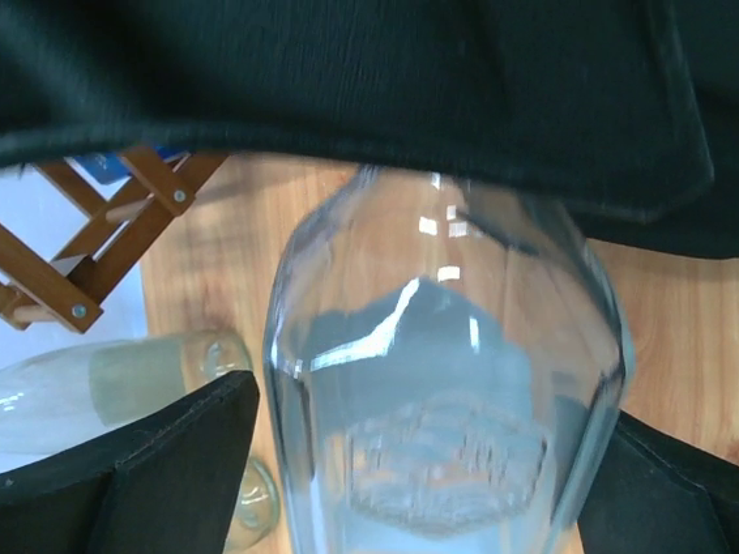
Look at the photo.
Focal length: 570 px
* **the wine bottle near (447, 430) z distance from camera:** 3.8 inches
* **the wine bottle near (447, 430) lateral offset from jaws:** 0.3 inches right
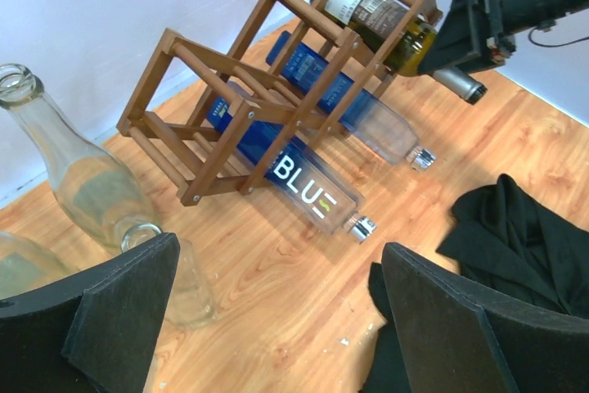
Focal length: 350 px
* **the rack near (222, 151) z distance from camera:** 13.3 inches
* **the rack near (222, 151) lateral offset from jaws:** 2.3 inches left
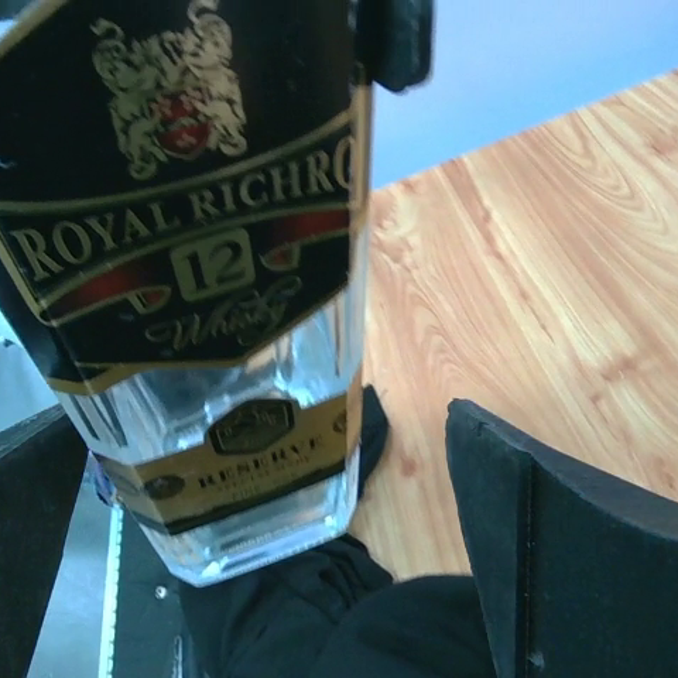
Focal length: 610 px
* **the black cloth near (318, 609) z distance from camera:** 14.7 inches
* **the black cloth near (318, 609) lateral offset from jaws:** 0.9 inches right
